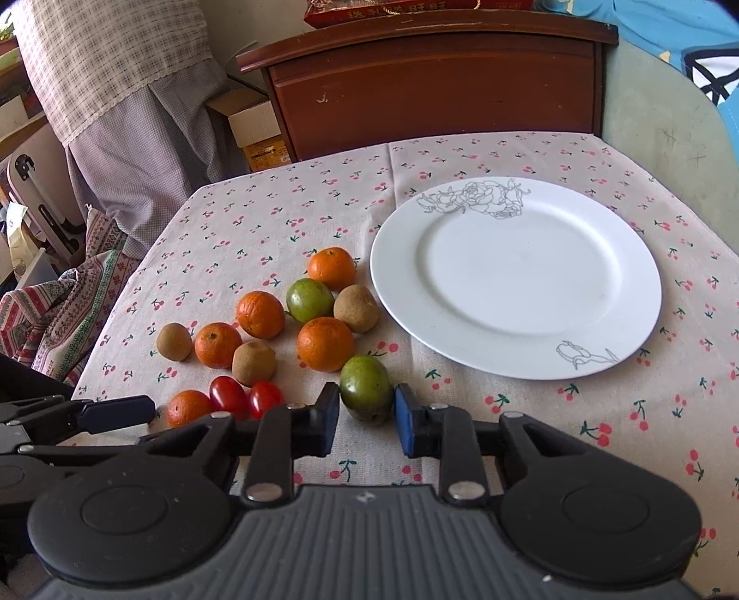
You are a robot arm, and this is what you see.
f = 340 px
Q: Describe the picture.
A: A black gripper reaches over a table with a cherry-patterned cloth, closing around a green fruit near other small fruits and an empty white plate.
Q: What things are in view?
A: There are small oranges, green fruits, brown round fruits, small red tomatoes, a plate, a patterned tablecloth, a cardboard box and a black gripper.
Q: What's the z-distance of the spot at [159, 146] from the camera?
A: About 466 mm from the camera.
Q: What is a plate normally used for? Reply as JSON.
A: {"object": "plate", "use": "serving and holding food"}
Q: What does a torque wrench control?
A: How tightly a bolt is turned
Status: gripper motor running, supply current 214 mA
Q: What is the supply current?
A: 214 mA
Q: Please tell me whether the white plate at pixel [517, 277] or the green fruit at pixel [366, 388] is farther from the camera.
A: Looks like the white plate.
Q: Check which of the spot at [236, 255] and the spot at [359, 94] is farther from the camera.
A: the spot at [359, 94]
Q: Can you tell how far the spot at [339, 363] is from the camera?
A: That's 184 mm.
